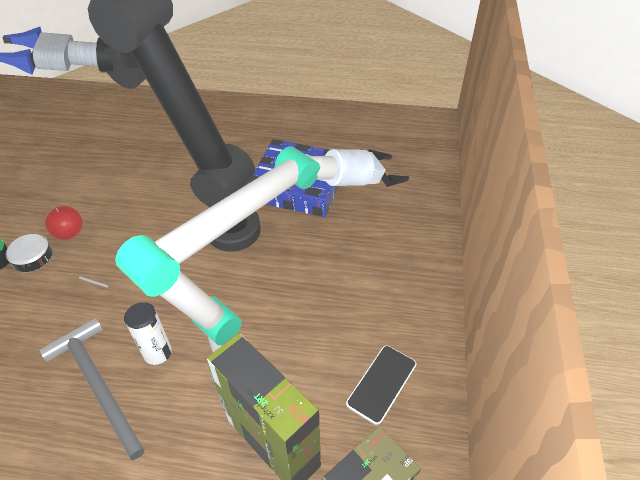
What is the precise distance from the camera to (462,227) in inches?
47.69

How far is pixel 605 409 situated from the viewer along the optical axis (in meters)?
1.778

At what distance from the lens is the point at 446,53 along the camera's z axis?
10.519ft

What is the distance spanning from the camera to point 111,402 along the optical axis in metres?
0.938

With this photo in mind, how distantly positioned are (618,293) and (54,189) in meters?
1.957

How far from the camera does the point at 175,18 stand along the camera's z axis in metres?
3.376

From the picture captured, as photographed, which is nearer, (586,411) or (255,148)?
(586,411)

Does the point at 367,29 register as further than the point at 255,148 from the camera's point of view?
Yes

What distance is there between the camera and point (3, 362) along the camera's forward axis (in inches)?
40.05

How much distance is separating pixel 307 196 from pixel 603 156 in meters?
1.967

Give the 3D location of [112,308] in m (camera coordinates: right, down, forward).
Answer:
(-0.415, 0.137, 1.093)

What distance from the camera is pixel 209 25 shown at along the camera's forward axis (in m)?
3.456

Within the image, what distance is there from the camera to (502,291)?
0.780 metres

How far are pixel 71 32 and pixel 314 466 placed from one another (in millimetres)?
2954

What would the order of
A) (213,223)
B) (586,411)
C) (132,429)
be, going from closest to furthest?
(586,411), (213,223), (132,429)

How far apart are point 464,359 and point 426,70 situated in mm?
2416

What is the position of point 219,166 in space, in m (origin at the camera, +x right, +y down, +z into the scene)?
(-0.192, -0.141, 1.046)

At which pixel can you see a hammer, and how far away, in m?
(96, 383), 0.960 m
